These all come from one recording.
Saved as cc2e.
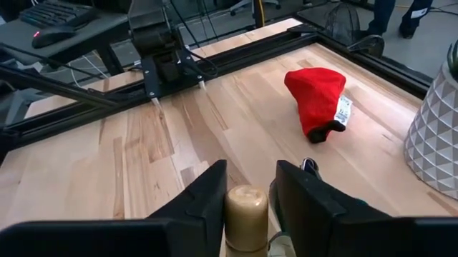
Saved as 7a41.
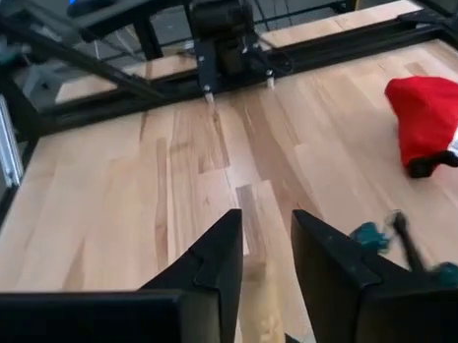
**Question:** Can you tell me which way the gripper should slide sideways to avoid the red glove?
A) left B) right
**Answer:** A

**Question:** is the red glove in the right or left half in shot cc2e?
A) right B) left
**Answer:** A

